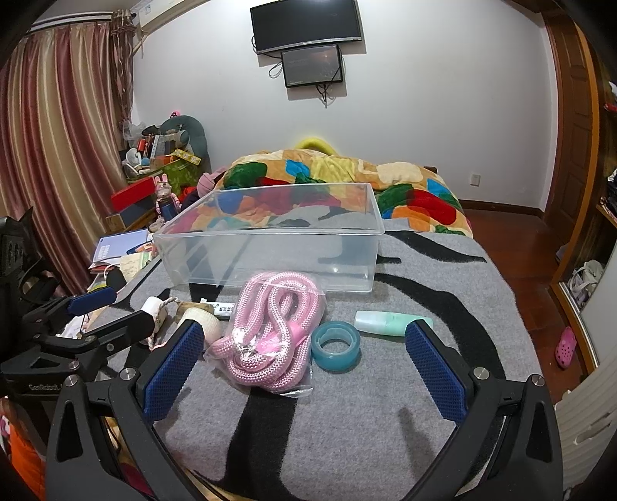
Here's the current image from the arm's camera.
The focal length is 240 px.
Q1. What's the z-distance of the spot at pixel <253, 208> from the camera? Report lengths in cm. Number only.
A1. 37.5

Q2. How much is the distance from the spot at pixel <506, 230> to the teal tape roll near <335, 345>? Report lengths in cm. Number only.
A2. 193.9

Q3. Which one is farther, camera-wise: the spot at pixel <176, 108> or the teal tape roll near <335, 345>?
A3. spot at pixel <176, 108>

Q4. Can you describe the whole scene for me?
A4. You are in a bedroom, with your gripper's blue-padded jaws reaching over a bed with a grey and black cover. A clear bin and several small items sit on the bed, with a colourful blanket behind them. Striped curtains hang on the left, a screen is mounted on the pale far wall, and a wooden door stands on the right.

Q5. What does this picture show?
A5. It shows your gripper over a bed holding a clear plastic bin, a bagged pink rope, a teal tape roll and a few other small items.

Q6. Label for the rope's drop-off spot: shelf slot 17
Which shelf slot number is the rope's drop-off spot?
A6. The rope's drop-off spot is shelf slot 17.

Q7. For my depth test, please say which of the spot at pixel <290, 236> and the mint tube near <390, 321> is the farther object.
A7. spot at pixel <290, 236>

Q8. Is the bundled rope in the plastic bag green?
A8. No, it's pink.

